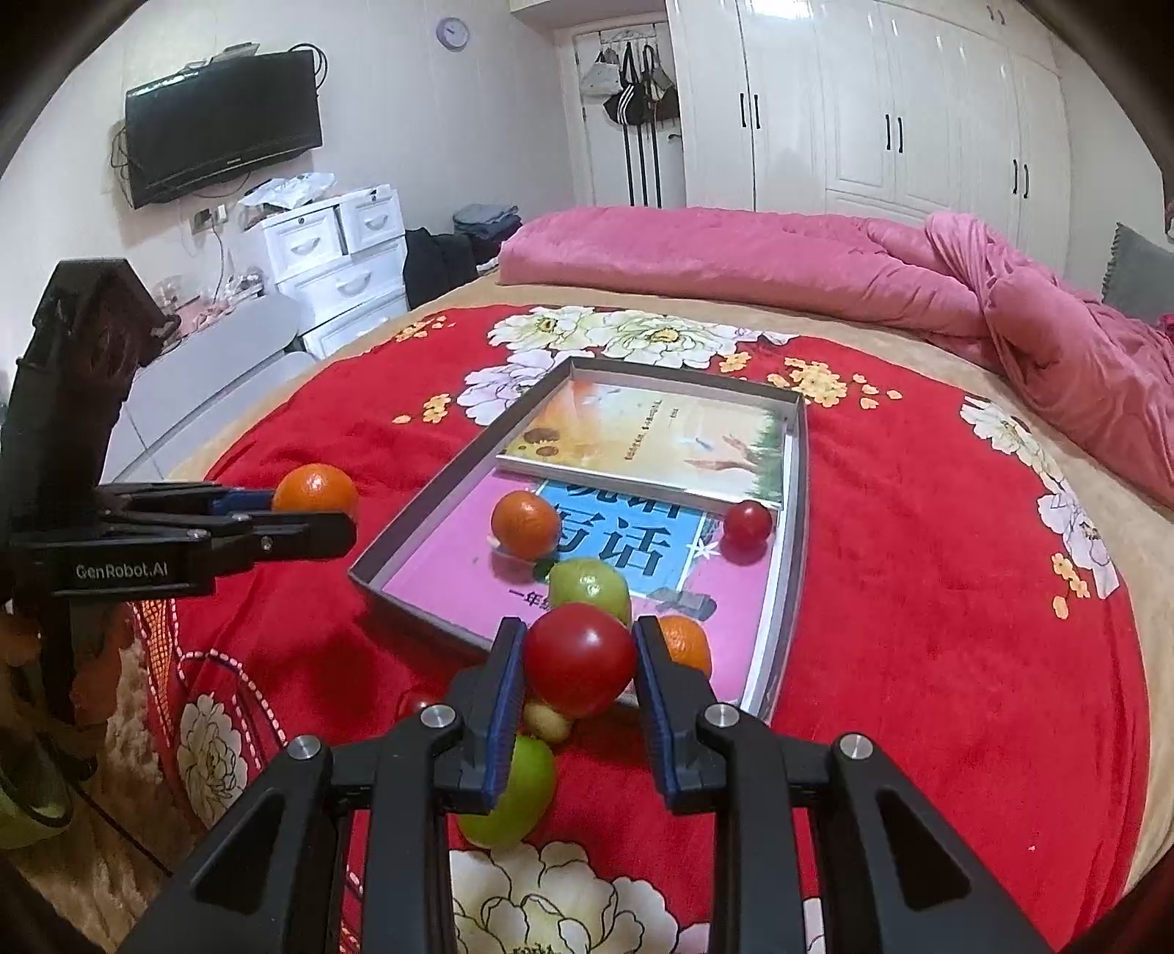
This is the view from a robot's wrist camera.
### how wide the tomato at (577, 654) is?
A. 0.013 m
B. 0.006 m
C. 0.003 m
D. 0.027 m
D

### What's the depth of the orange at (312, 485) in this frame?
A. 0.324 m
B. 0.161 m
B

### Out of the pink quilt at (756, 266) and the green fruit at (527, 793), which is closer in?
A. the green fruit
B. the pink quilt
A

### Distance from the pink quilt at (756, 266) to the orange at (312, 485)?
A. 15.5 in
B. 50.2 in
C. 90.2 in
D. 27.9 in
D

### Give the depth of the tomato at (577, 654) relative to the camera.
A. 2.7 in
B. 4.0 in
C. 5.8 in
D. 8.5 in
B

